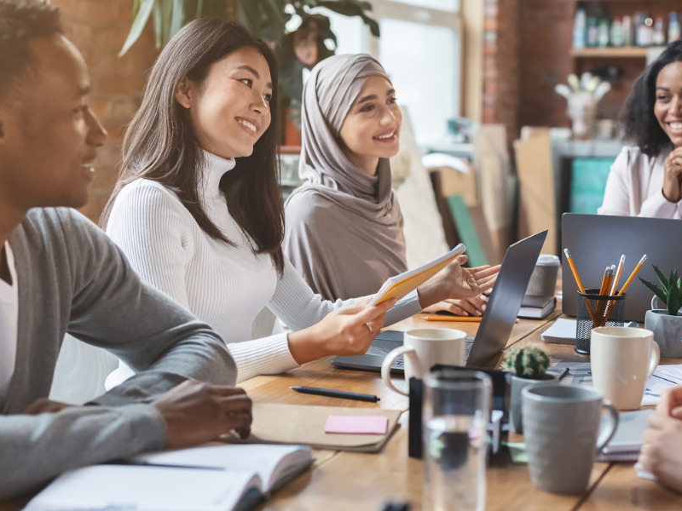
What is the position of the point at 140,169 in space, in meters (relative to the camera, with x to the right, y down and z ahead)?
(-0.41, -0.18, 1.66)

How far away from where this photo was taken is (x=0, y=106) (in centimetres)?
91

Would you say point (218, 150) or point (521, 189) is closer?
point (218, 150)

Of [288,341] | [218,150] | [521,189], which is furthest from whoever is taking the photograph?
[521,189]

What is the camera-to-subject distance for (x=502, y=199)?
16.1 feet

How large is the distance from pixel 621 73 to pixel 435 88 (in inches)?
55.1

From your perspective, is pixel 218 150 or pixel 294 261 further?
pixel 294 261

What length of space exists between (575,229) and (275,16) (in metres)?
1.45

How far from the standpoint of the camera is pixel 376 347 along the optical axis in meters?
1.55

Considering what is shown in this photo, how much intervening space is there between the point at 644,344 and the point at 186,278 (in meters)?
0.89

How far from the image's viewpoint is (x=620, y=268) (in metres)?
1.58

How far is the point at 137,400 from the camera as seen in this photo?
1043 millimetres

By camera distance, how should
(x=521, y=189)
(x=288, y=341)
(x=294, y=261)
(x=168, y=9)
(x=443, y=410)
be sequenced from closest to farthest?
(x=443, y=410)
(x=288, y=341)
(x=294, y=261)
(x=168, y=9)
(x=521, y=189)

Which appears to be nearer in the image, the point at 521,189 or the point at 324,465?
the point at 324,465

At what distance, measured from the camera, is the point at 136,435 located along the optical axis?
913 millimetres

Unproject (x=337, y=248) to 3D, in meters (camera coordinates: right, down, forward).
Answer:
(-0.01, -0.02, 2.21)

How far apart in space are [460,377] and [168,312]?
0.56 m

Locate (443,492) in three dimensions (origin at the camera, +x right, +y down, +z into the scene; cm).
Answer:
(10, 23, 80)

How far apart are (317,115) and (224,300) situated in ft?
2.79

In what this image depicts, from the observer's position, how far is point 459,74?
5264 mm

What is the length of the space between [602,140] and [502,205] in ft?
2.76

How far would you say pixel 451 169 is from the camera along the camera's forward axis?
4257 millimetres

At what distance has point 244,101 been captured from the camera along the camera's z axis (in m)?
1.70
